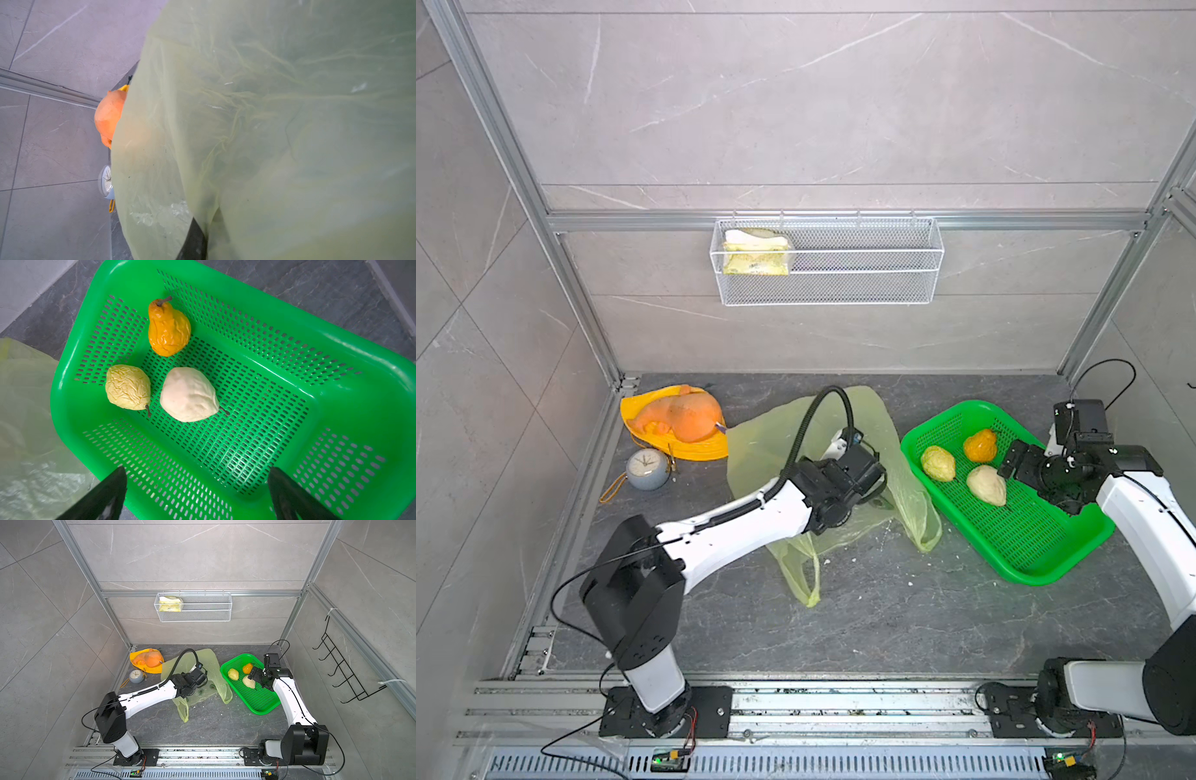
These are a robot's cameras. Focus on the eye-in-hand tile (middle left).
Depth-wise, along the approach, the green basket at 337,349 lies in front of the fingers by 6.8 cm.
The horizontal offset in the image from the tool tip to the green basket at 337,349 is 12.0 cm right.
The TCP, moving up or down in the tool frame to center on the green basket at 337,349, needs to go 6.0 cm up.
